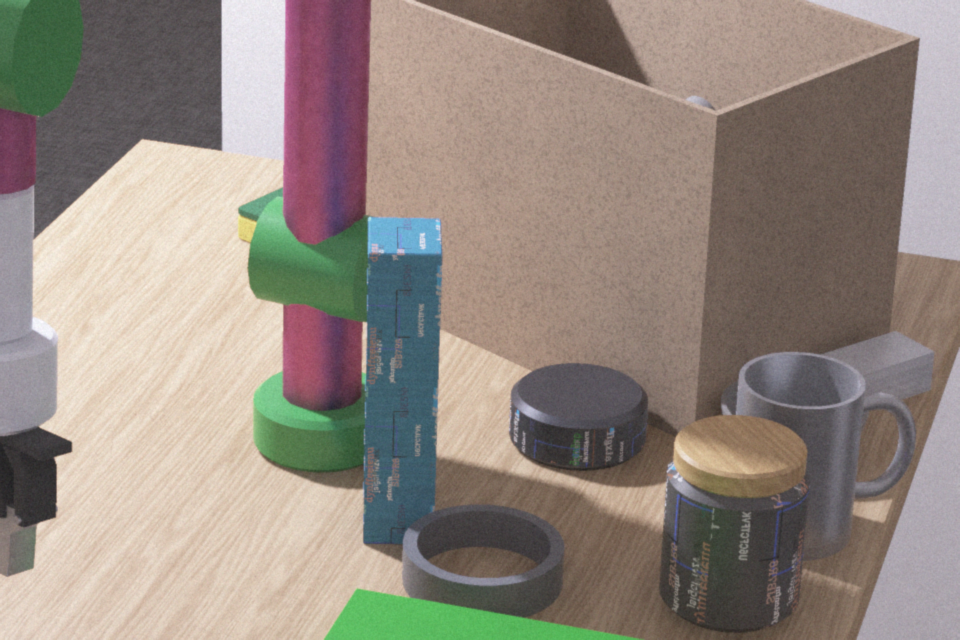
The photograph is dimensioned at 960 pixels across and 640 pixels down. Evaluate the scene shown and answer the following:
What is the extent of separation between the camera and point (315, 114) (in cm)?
173.0

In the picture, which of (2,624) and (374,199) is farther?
(374,199)

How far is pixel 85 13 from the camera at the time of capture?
4.490 metres

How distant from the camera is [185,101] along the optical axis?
4.184 m

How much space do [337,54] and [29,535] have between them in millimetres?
389

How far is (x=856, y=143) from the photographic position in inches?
74.21

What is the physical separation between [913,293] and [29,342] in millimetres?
824

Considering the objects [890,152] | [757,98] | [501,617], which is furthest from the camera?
[890,152]

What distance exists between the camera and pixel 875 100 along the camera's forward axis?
1.885 m

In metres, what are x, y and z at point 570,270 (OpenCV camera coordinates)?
(0.057, -0.031, 1.894)

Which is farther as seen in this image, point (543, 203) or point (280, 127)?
point (280, 127)

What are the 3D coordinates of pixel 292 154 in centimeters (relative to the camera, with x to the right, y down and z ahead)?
(-10.9, -9.7, 174.9)

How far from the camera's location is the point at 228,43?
2.450 meters

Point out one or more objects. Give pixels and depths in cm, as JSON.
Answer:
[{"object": "can", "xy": [578, 416], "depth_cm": 181.6}, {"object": "jar", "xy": [734, 523], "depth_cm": 162.7}]

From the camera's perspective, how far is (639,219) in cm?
183.7

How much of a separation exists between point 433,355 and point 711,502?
18.1 centimetres

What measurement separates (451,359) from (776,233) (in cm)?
24.1

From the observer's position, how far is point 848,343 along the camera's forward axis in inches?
76.99
